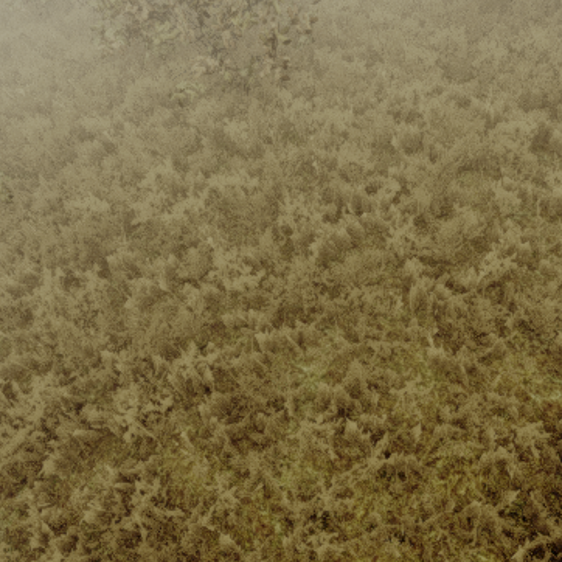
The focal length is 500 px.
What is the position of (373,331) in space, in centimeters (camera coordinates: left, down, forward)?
(-97, 51, 522)

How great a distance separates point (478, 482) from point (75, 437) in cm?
363

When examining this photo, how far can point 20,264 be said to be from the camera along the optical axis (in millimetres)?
6259

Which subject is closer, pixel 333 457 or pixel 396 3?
pixel 333 457

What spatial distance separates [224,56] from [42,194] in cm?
393

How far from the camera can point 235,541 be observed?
4.45m

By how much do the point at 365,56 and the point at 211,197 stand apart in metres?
3.99

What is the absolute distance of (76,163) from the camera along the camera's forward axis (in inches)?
304

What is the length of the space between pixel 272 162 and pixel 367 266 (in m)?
1.87

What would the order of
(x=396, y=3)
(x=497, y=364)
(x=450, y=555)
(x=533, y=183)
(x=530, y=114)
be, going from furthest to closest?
1. (x=396, y=3)
2. (x=530, y=114)
3. (x=533, y=183)
4. (x=497, y=364)
5. (x=450, y=555)

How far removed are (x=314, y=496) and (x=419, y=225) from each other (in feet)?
10.9

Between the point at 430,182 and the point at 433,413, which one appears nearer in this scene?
the point at 433,413

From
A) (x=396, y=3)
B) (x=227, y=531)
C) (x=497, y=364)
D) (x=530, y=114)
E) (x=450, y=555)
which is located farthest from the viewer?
(x=396, y=3)

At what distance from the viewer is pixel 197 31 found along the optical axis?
968 cm

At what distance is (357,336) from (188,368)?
1786mm

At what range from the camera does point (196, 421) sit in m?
5.13

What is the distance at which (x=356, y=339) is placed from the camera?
535 centimetres

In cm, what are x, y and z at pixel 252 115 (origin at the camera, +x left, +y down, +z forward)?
(41, -245, 714)

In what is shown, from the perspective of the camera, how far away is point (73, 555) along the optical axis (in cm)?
431

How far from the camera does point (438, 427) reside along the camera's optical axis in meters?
4.48

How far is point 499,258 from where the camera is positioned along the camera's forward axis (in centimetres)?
543

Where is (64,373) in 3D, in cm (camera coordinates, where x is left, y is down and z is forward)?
(241, 101, 572)

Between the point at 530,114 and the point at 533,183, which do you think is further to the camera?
the point at 530,114
